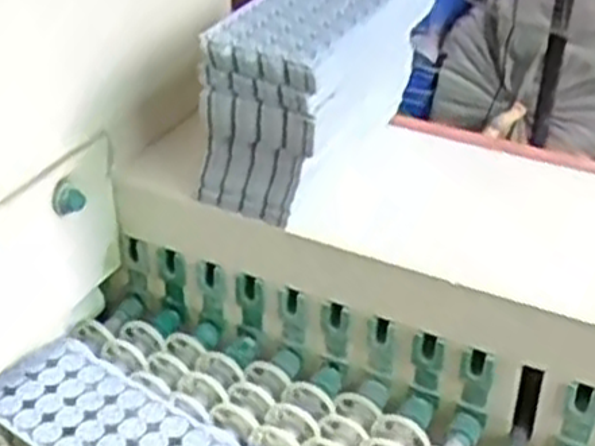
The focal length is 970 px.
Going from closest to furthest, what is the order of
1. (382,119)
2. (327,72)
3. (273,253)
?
1. (327,72)
2. (273,253)
3. (382,119)

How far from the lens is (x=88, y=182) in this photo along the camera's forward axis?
0.704 metres

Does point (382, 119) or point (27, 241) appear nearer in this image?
point (27, 241)

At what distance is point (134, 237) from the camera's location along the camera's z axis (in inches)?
29.70

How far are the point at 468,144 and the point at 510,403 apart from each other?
22.3 centimetres

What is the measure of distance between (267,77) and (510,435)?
0.303m

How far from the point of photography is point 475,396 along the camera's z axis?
678 millimetres

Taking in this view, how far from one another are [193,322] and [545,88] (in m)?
1.381

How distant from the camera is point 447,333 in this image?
0.662 m

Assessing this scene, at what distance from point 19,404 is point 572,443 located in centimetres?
37.6

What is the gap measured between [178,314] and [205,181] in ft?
0.426

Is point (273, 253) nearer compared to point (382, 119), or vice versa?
point (273, 253)

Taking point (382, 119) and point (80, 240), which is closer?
point (80, 240)

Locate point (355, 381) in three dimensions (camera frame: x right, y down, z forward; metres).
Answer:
(0.043, 0.119, 0.720)

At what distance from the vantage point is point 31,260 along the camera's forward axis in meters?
0.677

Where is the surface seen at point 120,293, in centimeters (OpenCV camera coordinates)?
(-14.3, 5.7, 78.0)

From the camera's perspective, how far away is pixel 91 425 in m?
0.644

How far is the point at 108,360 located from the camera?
0.711 m

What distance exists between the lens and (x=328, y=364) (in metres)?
0.724

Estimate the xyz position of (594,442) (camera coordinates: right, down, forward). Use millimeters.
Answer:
(197, 146, 642)

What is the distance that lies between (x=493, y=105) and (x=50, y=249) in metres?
1.812

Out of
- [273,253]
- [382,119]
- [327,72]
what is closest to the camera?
[327,72]

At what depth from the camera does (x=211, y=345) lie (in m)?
0.760
